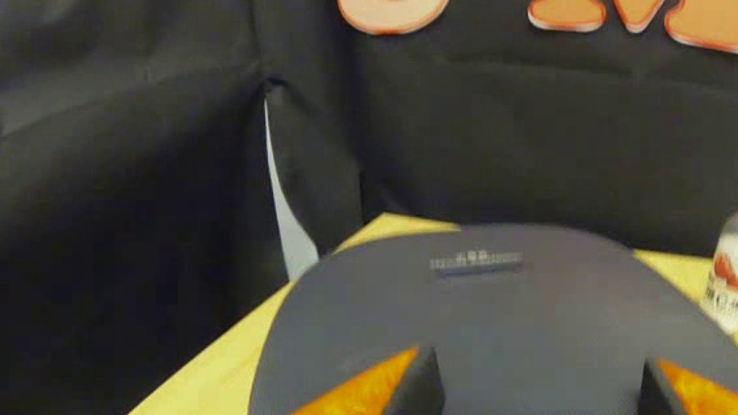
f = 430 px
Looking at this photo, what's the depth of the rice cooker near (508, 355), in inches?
Maybe 6.1 inches.
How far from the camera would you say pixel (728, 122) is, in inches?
Close to 16.5 inches.
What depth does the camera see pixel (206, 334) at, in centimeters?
90.4 centimeters.
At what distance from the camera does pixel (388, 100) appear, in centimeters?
Maybe 77.2 centimeters.
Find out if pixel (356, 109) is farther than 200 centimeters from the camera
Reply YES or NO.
NO
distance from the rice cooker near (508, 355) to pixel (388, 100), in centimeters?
The distance is about 68.5 centimeters.
